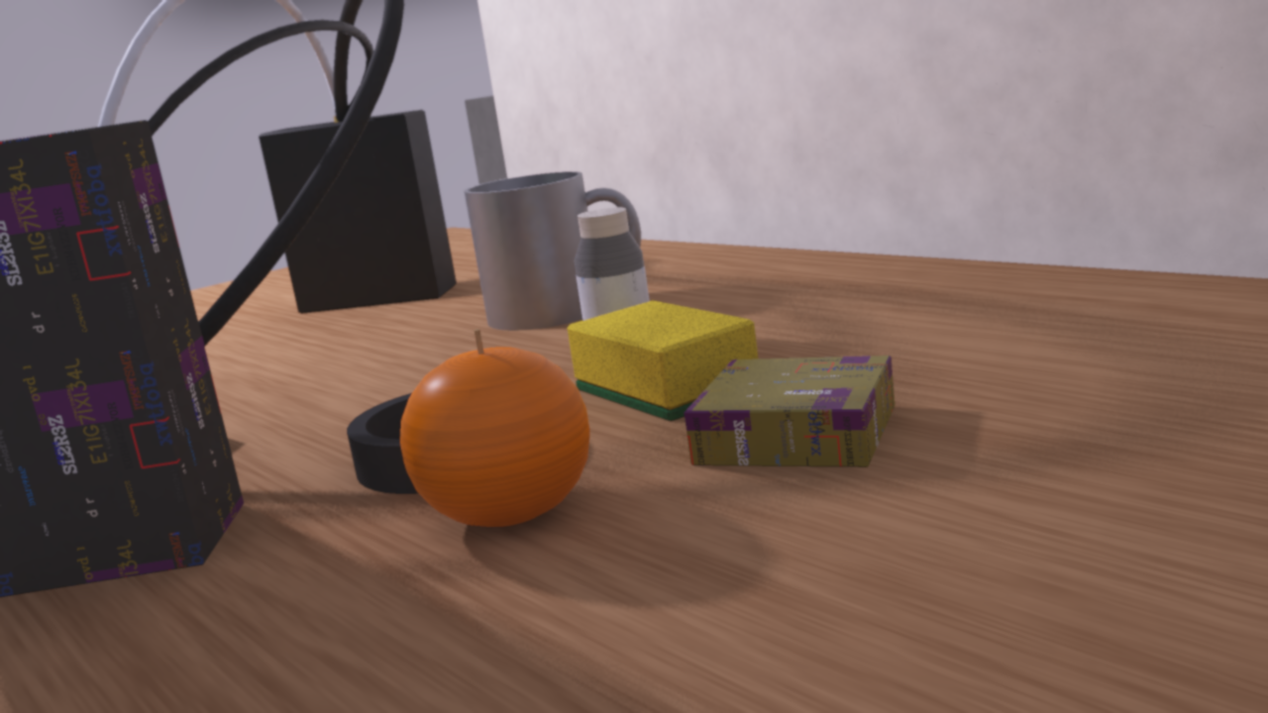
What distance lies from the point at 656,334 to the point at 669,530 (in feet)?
0.538

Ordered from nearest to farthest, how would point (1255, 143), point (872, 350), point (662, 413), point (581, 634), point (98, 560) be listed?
point (581, 634) < point (98, 560) < point (662, 413) < point (872, 350) < point (1255, 143)

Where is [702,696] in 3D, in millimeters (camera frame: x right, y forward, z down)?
(20, 329, 100)

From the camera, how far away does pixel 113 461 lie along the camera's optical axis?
0.459 metres

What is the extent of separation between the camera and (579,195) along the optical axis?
0.802 m

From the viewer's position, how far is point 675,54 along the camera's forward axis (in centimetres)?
114.2

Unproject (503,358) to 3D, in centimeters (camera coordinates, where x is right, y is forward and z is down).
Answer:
(-5.3, 45.3, 0.1)

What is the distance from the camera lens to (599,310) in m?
0.684

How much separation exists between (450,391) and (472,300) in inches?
19.60

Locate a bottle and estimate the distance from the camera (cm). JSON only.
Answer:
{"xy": [608, 263], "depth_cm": 67.5}

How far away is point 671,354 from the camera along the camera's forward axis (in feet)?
1.838

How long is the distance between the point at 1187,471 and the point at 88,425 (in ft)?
1.425

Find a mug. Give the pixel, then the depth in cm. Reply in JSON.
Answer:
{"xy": [533, 246], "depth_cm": 78.5}

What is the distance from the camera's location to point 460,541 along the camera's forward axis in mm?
461

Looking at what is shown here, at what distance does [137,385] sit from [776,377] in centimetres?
27.8

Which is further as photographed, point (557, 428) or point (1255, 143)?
point (1255, 143)

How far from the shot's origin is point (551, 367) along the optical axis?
0.460 metres

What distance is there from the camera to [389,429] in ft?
1.904

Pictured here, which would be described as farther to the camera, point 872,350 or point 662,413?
point 872,350
